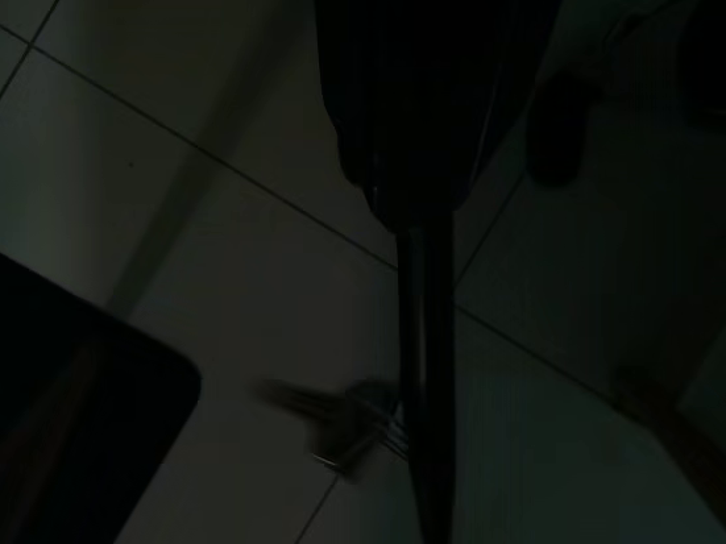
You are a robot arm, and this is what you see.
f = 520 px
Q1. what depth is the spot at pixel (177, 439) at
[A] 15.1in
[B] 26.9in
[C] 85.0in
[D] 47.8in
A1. B

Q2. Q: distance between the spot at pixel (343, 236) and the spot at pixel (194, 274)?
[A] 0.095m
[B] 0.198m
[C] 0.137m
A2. B

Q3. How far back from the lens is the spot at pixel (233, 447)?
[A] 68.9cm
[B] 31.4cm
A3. A

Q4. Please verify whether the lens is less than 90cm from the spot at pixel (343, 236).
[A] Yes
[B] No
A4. A

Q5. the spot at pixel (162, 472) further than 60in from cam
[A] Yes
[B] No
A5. B

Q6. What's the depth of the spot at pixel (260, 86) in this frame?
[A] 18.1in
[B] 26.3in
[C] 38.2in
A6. B

